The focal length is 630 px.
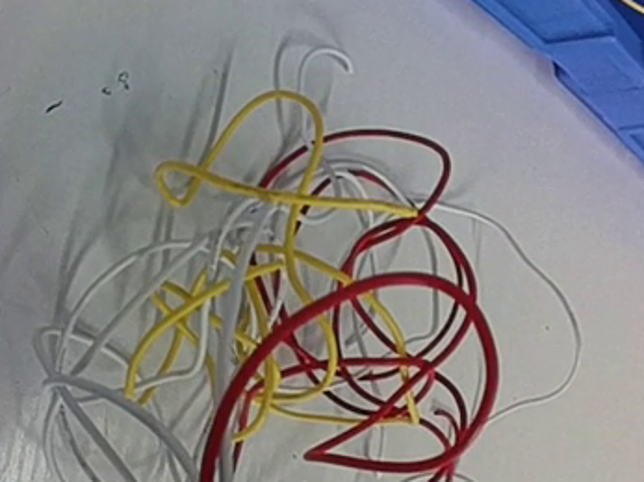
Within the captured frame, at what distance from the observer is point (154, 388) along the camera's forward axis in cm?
15.8

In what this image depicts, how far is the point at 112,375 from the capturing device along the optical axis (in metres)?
0.151

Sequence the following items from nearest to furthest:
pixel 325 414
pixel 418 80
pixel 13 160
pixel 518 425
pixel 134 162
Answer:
pixel 13 160 < pixel 134 162 < pixel 325 414 < pixel 418 80 < pixel 518 425

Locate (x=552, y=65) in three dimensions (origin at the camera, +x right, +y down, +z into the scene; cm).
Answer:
(11.4, -8.4, 28.9)

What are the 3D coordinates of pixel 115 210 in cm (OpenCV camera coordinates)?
(-5.1, -0.8, 15.0)

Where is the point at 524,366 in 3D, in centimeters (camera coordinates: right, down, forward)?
(9.3, 5.6, 27.5)

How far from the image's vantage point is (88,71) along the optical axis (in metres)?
0.144

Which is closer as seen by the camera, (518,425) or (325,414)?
(325,414)

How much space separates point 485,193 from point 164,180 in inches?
5.51

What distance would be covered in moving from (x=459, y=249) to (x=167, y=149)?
0.399 ft

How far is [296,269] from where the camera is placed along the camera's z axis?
17.5 centimetres

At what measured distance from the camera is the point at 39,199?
0.450 feet

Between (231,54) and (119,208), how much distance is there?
5.5 cm

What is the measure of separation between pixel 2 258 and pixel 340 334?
0.105 metres

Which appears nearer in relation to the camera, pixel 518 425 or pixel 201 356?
pixel 201 356

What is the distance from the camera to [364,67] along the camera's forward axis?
204 mm

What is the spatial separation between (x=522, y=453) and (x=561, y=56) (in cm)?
17.8

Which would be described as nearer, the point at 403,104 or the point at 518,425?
the point at 403,104

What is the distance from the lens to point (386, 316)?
0.676ft

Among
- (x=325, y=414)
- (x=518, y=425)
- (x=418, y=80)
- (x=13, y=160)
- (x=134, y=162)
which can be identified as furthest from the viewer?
(x=518, y=425)

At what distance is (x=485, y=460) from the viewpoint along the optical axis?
0.259 metres

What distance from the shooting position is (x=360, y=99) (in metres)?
0.203

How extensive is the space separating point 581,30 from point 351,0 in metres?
0.089
